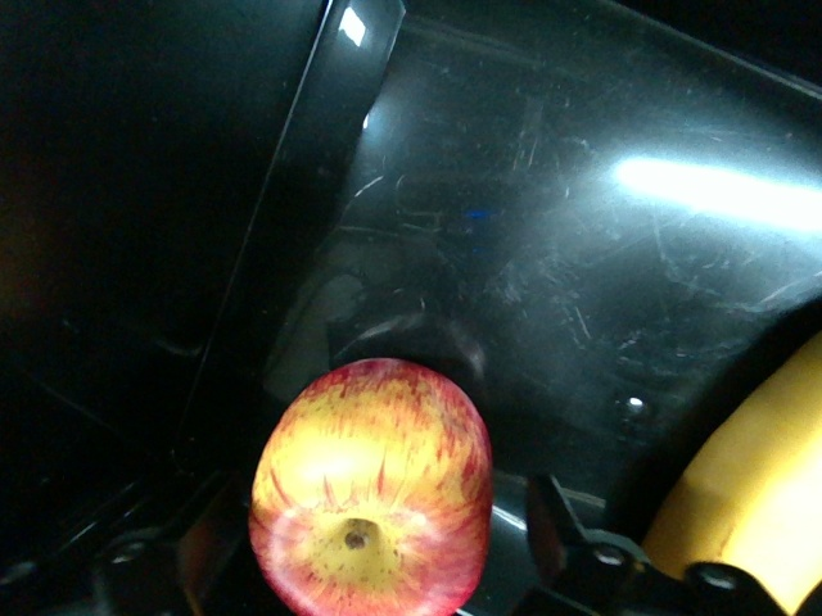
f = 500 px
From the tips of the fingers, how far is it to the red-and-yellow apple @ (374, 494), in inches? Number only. 2.1
